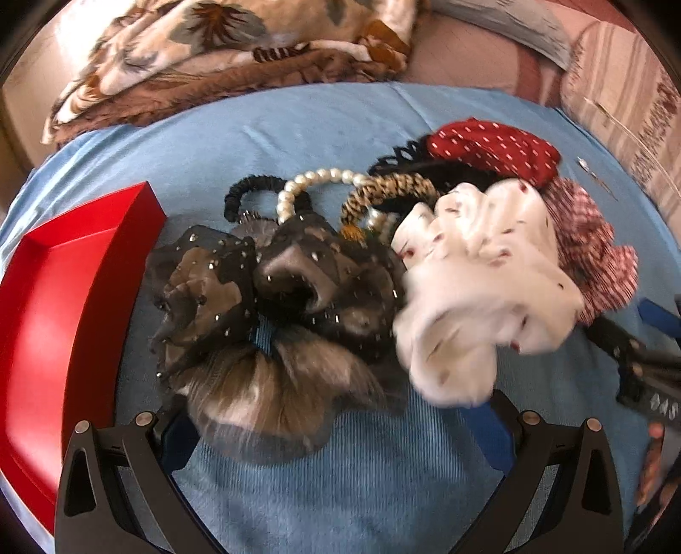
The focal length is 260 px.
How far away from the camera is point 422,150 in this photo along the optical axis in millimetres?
122

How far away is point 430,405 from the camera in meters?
0.10

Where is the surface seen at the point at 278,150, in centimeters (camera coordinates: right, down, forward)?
(-5.0, -11.2, 19.3)

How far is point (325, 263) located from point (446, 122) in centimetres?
25.3

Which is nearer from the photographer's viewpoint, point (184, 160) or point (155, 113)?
point (184, 160)

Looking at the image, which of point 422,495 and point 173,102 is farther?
point 173,102

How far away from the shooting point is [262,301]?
88 millimetres

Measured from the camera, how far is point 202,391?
0.07 metres

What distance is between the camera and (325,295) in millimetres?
82

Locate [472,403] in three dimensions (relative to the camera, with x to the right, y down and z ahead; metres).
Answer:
(0.045, 0.040, 0.074)

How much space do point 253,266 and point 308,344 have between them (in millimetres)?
33

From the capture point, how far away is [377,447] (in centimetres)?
9.0

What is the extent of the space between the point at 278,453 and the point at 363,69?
453 mm

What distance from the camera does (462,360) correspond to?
0.07 metres

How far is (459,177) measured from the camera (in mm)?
110

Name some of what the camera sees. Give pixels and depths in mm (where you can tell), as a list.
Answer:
- blue blanket (298, 128): 213 mm
- black elastic (251, 188): 163 mm
- sheer grey-brown beaded scrunchie (264, 307): 90 mm
- pearl bracelet (315, 181)
- red tray (55, 307)
- leopard-print band (392, 188)

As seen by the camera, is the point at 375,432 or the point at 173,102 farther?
the point at 173,102

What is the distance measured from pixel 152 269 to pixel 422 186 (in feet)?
0.38
